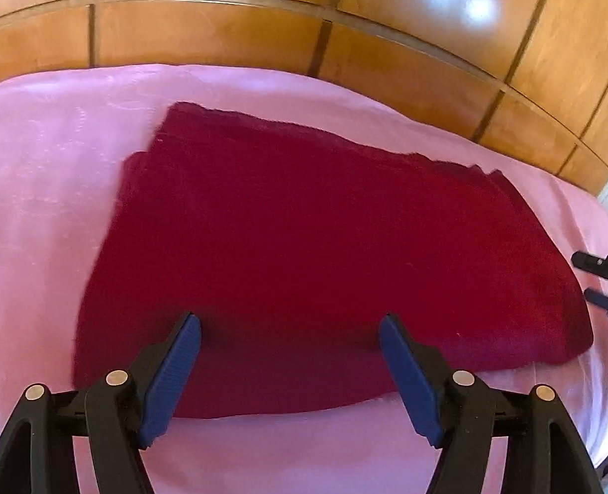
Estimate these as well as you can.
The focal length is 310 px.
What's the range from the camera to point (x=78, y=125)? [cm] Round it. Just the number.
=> 25
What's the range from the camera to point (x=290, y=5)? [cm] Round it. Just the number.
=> 37
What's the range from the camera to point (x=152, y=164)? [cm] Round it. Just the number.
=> 21
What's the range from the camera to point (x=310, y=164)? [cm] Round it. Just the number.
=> 25
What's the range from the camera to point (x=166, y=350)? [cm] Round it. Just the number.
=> 9
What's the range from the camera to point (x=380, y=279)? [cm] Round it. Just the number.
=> 19
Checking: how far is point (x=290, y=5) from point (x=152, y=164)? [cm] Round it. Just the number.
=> 36
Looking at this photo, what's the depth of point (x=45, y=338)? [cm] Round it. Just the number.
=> 13
